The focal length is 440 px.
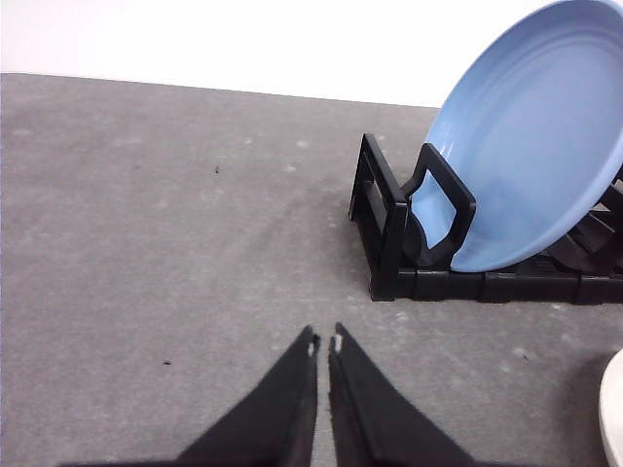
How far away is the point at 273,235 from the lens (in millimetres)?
370

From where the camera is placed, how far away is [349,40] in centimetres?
67.0

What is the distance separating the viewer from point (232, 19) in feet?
2.11

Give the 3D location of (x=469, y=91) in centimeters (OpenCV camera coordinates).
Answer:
(12.7, -12.4, 38.9)

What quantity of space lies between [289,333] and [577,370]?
184mm

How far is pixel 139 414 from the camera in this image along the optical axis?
221 millimetres

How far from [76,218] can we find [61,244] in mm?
37

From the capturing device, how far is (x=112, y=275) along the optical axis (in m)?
0.30

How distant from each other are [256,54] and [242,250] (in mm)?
434

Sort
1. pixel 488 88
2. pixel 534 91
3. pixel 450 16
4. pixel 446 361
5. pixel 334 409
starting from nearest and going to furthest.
1. pixel 334 409
2. pixel 446 361
3. pixel 534 91
4. pixel 488 88
5. pixel 450 16

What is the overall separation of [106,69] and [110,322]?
538 millimetres

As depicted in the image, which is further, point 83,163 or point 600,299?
point 83,163

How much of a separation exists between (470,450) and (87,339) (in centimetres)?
22.0

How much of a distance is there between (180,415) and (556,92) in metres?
0.31

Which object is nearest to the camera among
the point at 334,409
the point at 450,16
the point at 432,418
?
the point at 334,409

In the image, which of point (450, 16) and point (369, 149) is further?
point (450, 16)

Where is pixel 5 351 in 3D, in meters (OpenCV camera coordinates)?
(-0.175, 0.065, 0.243)

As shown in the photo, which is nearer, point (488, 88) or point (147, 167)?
point (488, 88)

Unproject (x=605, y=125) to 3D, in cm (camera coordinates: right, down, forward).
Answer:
(16.3, -6.3, 25.7)

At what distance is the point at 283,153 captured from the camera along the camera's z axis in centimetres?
51.7

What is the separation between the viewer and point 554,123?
30.3 centimetres

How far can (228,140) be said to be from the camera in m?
0.53

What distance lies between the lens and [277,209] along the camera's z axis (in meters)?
0.41
